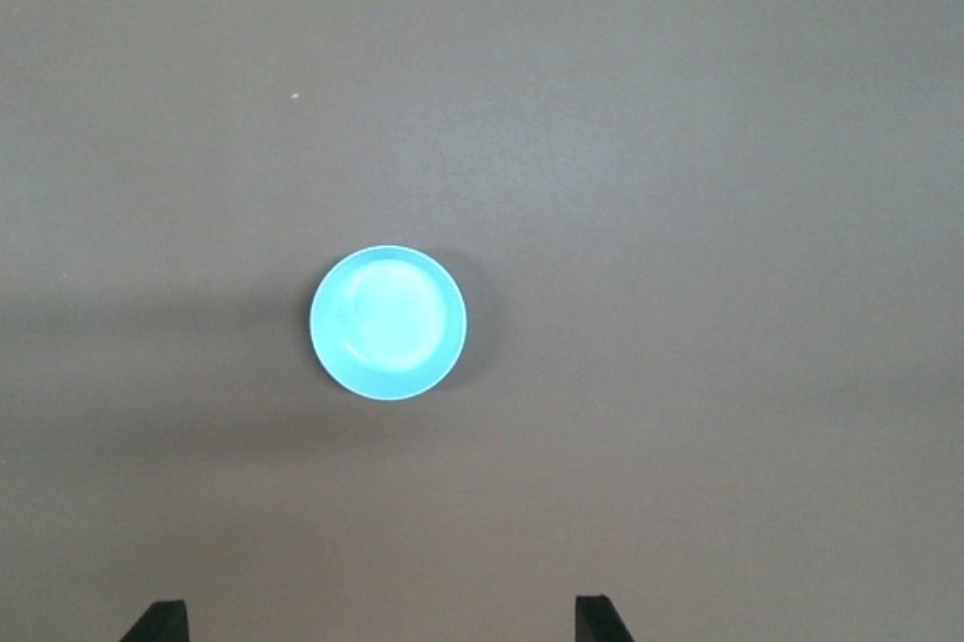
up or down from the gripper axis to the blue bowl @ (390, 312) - up
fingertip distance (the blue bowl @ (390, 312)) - 15.3 inches
